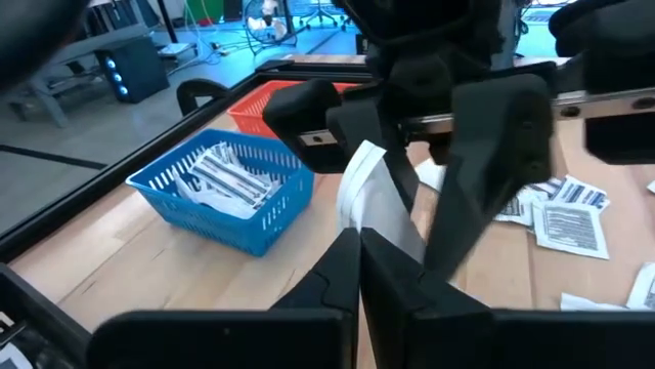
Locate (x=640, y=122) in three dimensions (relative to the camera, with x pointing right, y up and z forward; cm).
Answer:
(11.8, 2.5, 12.5)

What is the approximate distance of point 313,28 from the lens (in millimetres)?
4276

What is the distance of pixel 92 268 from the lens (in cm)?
29.6

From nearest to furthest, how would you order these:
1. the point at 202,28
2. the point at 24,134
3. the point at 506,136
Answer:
the point at 506,136
the point at 24,134
the point at 202,28

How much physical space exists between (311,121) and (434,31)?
2.85 inches

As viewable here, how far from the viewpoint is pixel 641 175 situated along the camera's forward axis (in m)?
0.32

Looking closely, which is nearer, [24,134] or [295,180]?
[295,180]

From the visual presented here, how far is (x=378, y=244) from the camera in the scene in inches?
3.61

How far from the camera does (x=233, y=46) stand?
4.03 metres

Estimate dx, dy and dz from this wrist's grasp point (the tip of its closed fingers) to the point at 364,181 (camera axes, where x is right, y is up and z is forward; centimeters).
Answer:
(0.3, 2.1, 1.4)

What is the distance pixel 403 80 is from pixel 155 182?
10.91 inches

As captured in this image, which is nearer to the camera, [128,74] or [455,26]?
[455,26]

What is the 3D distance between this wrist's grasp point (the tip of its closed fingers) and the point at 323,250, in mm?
181

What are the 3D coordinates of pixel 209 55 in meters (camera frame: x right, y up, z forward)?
(-1.442, 1.576, 3.950)

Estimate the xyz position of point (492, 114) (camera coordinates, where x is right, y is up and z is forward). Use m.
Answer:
(0.062, 0.028, 0.126)

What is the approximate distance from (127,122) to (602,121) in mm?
3205

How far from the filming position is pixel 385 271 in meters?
0.07

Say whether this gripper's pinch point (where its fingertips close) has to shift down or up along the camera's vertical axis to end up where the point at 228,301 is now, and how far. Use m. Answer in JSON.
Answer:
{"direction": "down", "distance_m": 0.069}

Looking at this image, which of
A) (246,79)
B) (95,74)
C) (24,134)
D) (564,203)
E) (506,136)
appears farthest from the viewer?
(95,74)

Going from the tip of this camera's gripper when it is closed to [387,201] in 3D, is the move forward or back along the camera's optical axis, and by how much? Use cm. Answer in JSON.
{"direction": "forward", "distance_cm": 2.0}

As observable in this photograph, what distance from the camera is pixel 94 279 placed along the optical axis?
11.25 inches

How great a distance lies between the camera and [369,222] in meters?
0.12

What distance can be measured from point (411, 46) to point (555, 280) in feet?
0.67

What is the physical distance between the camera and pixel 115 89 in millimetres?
3019

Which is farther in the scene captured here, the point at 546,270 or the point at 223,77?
the point at 223,77

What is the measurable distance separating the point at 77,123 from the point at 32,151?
17.72 inches

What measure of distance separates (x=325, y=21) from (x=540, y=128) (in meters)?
4.66
